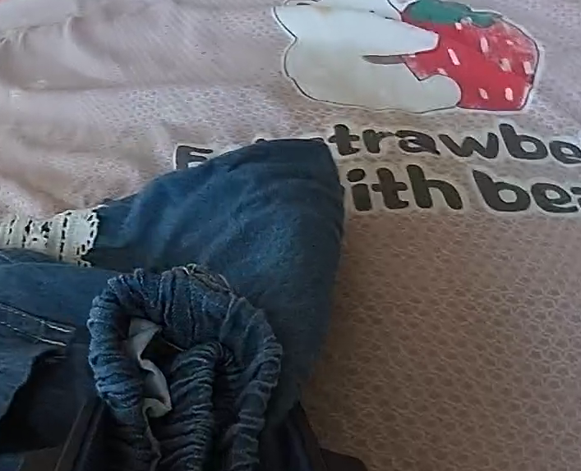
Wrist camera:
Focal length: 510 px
In this image, the depth of the gathered elastic waistband near (191, 406) is roughly 9.7 centimetres.
In this image, the depth of the point at (217, 326) is roughly 10.9 centimetres.
In this image, the depth of the point at (478, 142) is roughly 20.2 centimetres.
In this image, the depth of the point at (495, 264) is roughly 16.2 centimetres.
In this image, the depth of the point at (285, 459) is roughly 9.8 centimetres.
In this image, the depth of the point at (370, 109) is roughly 23.0 centimetres.
